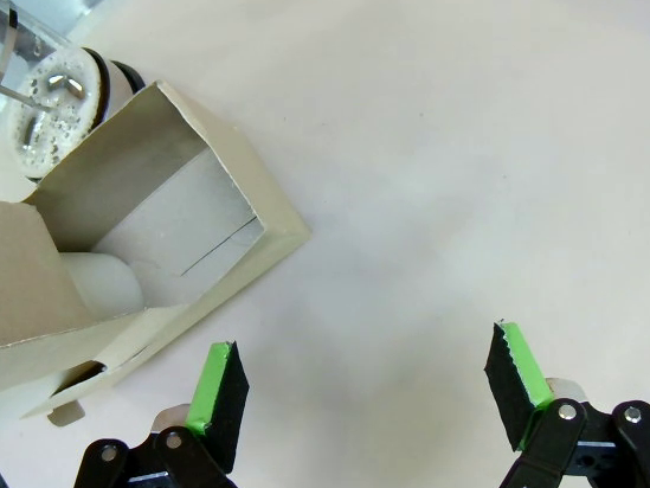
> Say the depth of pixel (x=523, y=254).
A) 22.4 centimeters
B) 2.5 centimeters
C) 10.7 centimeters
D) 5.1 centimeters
A
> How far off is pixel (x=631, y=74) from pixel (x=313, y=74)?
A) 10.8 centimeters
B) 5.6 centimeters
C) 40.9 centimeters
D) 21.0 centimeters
D
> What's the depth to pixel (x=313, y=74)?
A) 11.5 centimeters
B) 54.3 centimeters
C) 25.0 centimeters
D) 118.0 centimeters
C
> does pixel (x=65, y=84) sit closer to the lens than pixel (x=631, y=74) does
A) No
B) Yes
B
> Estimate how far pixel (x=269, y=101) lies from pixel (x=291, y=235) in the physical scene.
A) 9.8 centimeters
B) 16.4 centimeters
A
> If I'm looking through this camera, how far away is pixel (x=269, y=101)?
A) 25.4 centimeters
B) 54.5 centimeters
A
